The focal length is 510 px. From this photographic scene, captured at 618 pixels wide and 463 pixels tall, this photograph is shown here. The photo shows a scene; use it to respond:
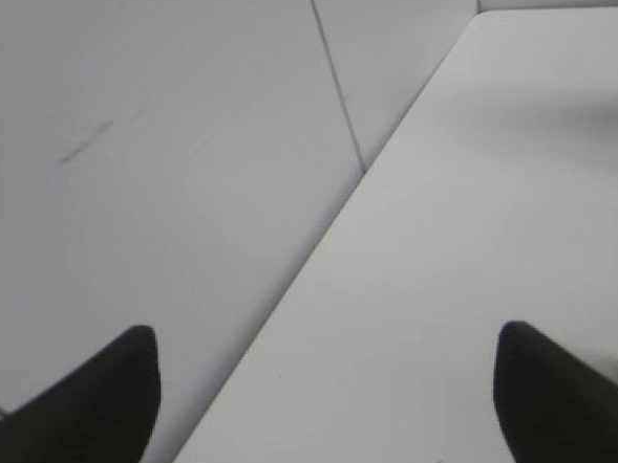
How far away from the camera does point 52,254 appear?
1.011ft

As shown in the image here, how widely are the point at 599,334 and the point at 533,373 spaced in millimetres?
336

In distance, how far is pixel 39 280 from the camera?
12.00 inches

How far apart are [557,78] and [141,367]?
648 millimetres

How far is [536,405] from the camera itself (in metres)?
0.096

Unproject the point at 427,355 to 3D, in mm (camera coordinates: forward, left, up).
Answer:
(410, -93, -97)

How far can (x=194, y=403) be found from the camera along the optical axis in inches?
17.27

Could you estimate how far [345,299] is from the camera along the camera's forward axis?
1.552 feet

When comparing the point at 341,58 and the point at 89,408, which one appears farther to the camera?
the point at 341,58

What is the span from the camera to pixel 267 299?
19.39 inches

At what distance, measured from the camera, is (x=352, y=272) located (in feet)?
1.617

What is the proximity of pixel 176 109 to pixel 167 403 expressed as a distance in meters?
0.226

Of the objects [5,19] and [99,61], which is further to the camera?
[99,61]

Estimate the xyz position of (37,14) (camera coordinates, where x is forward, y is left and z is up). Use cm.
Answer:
(27.4, 14.4, 11.6)

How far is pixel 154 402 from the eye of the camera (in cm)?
10.9

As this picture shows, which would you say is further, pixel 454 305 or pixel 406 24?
pixel 406 24

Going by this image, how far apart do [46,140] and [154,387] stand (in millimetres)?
231

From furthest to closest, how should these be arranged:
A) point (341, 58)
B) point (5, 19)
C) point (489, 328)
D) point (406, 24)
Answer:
point (406, 24) → point (341, 58) → point (489, 328) → point (5, 19)

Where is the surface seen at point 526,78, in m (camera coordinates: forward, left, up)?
(0.636, -0.270, 0.191)

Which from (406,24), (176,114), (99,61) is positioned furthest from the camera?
(406,24)

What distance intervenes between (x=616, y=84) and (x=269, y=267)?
0.442 m

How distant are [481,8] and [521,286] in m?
0.547

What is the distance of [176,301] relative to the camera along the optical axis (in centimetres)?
39.8
